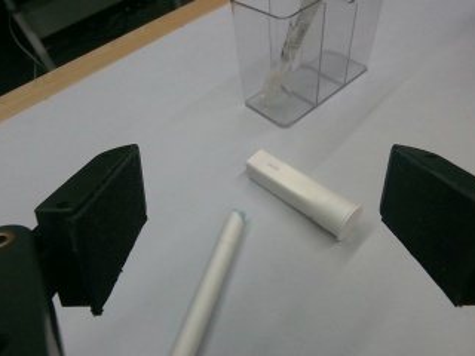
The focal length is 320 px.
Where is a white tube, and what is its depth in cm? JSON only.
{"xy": [336, 212], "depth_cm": 21.0}
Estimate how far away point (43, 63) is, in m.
1.517
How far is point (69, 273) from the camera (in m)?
0.072
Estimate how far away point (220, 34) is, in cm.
42.5
